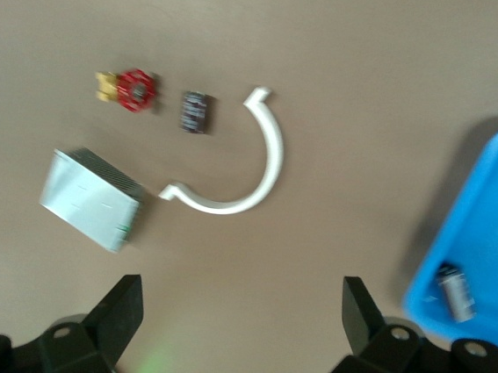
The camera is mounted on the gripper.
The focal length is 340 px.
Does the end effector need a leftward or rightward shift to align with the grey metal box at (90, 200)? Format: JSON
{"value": "left"}
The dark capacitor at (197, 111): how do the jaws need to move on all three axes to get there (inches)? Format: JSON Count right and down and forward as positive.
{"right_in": -2.7, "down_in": -4.1, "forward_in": 9.9}
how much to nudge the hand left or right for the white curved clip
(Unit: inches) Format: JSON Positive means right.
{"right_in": 0.6}
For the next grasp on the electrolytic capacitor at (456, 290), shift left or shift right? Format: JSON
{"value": "right"}
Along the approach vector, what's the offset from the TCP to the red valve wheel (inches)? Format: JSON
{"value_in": 10.1}
